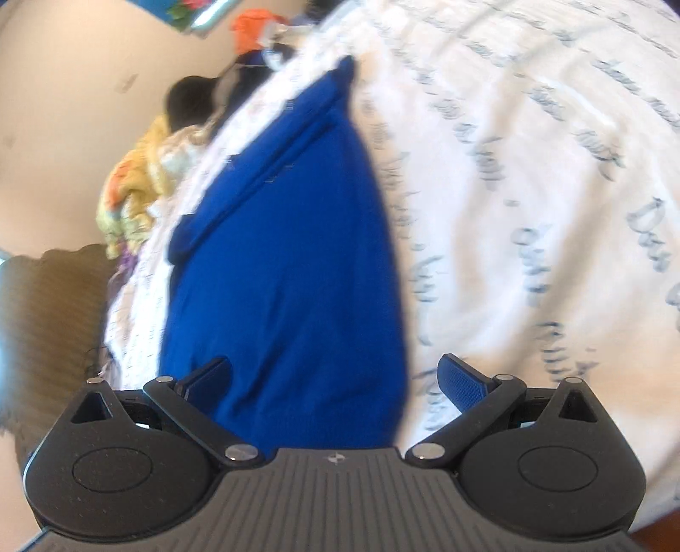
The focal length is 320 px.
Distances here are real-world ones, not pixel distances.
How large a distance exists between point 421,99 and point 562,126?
0.458 feet

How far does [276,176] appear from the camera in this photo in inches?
15.01

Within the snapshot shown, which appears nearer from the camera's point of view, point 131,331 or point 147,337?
point 147,337

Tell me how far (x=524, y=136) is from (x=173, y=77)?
2462 millimetres

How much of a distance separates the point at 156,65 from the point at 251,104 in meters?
1.77

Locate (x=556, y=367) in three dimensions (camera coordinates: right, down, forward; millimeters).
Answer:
(95, 36, 109)

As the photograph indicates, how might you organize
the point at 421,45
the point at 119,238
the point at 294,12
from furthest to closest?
the point at 294,12 → the point at 119,238 → the point at 421,45

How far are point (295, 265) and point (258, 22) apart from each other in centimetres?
165.3

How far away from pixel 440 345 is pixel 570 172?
0.400ft

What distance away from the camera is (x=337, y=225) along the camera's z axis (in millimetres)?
252

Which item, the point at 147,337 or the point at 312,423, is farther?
the point at 147,337

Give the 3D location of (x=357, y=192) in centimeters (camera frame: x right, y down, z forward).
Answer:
(1.7, -7.4, 24.9)

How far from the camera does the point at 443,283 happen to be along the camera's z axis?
0.17 m

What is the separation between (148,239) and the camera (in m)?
0.95

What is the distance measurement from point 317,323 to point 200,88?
1208 millimetres

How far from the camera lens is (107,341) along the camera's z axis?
72.2 centimetres

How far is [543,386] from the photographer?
0.11 meters

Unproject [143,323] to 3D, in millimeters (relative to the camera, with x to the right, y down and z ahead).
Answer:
(-433, 90, 616)

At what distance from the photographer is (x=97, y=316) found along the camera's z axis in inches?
55.70

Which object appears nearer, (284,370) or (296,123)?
(284,370)

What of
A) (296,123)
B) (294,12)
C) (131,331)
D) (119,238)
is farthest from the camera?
(294,12)

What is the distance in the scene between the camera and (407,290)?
0.18m

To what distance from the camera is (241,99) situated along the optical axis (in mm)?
823
